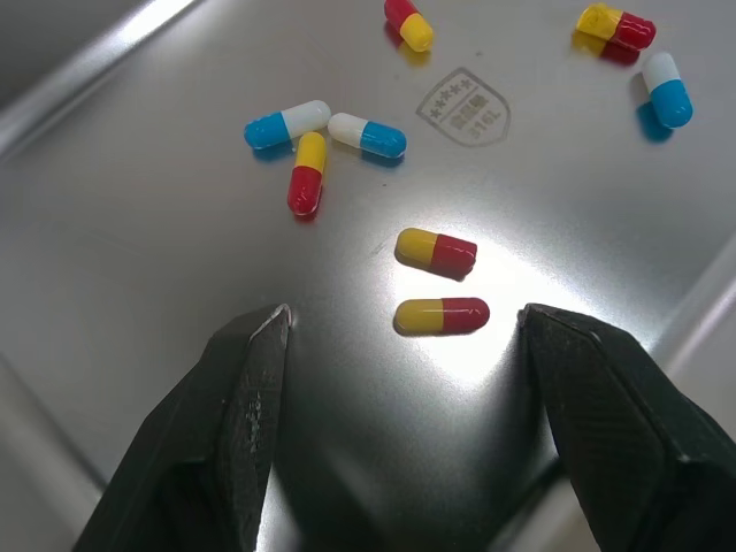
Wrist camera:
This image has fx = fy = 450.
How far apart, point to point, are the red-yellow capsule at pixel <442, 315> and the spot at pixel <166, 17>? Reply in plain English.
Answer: As the crow flies, the red-yellow capsule at pixel <442, 315> to the spot at pixel <166, 17> is 11.9 centimetres.
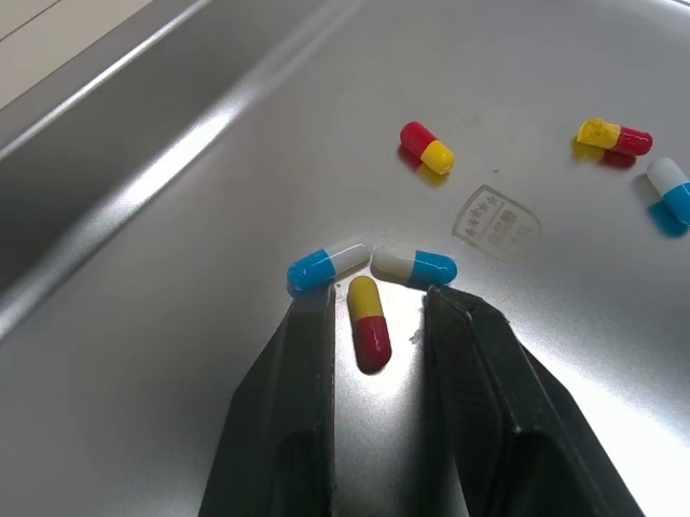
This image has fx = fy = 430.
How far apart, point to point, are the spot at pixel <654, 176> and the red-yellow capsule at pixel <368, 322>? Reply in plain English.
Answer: As the crow flies, the spot at pixel <654, 176> to the red-yellow capsule at pixel <368, 322> is 9.3 centimetres.
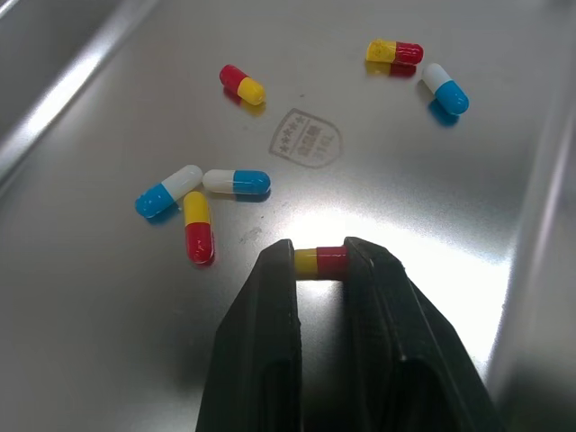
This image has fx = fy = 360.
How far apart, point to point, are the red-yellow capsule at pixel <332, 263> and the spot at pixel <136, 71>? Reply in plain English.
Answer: As the crow flies, the red-yellow capsule at pixel <332, 263> to the spot at pixel <136, 71> is 10.1 centimetres.
